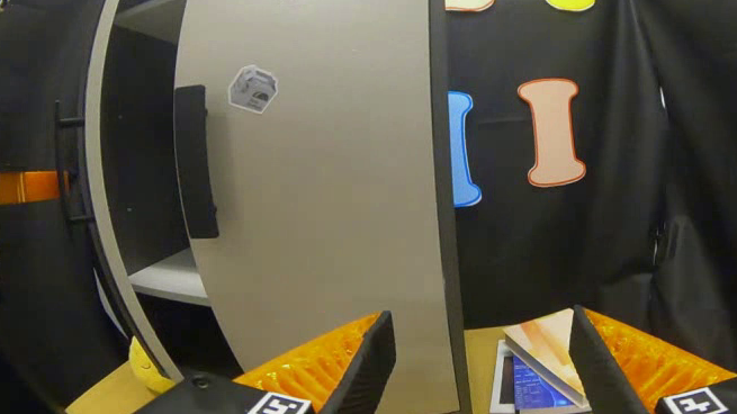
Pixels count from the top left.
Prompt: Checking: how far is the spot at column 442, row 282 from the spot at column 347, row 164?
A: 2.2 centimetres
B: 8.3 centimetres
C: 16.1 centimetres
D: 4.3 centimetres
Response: C

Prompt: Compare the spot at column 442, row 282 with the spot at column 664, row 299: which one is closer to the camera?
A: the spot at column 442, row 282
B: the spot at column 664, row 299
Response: A

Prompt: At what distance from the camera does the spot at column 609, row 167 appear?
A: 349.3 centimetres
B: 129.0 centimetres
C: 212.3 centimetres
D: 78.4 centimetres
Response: D

